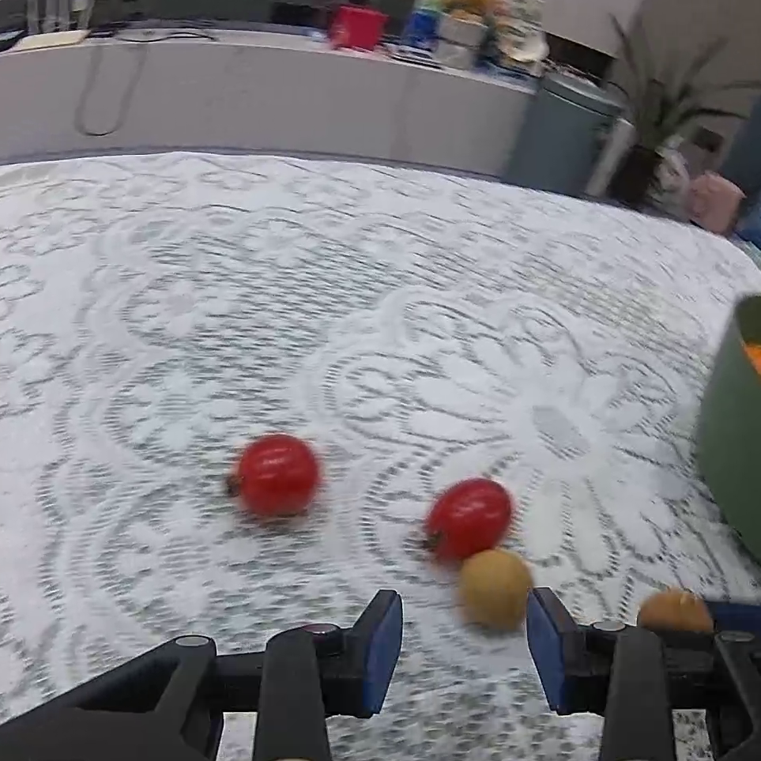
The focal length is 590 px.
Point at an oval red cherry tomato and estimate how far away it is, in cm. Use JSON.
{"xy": [470, 518], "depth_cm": 21.1}
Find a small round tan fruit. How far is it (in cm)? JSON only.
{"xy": [496, 582], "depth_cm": 19.7}
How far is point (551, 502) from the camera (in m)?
0.26
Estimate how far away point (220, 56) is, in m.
1.15
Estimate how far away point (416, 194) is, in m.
0.45
